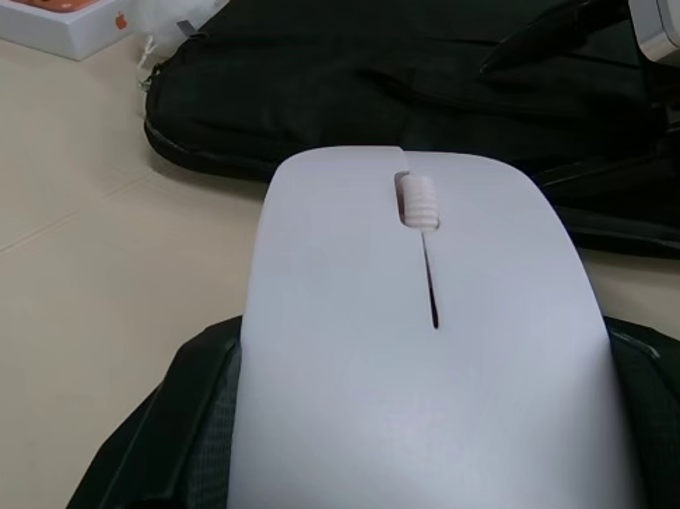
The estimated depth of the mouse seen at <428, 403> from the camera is 3 inches.
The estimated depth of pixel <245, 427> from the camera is 3 inches.
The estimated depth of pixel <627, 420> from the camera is 3 inches.
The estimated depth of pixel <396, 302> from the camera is 3 inches.
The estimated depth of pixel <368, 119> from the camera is 10 inches.
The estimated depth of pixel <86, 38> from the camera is 16 inches.
